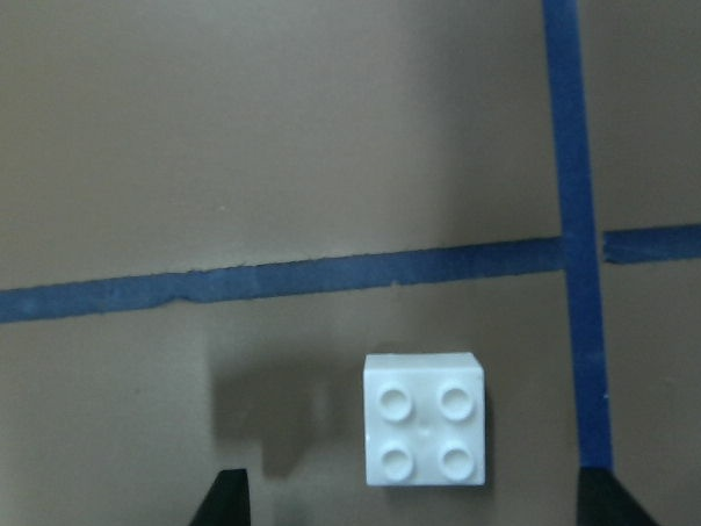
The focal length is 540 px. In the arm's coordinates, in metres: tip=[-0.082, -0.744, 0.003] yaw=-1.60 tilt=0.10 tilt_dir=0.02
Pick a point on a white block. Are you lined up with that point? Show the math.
White block: pixel (424, 400)
Going straight down, the gripper lands at: (416, 473)
Offset right in the image ≈ 0.002 m
Offset up in the image ≈ 0.024 m
Image right, in the arm's axes = (cos(yaw), sin(yaw)) = (cos(-1.60), sin(-1.60)) = (-0.029, -1.000)
Image up, in the arm's axes = (-sin(yaw), cos(yaw)) = (1.000, -0.029)
Move = offset right × image right + offset up × image up = 0.002 × (-0.029, -1.000) + 0.024 × (1.000, -0.029) = (0.024, -0.003) m
Target = tip + move = (-0.082, -0.744) + (0.024, -0.003) = (-0.058, -0.747) m
Length of the move = √(0.024² + (-0.003)²) = 0.024 m
Lined up (within 0.02 m)? 0.024 ≥ 0.02, so no
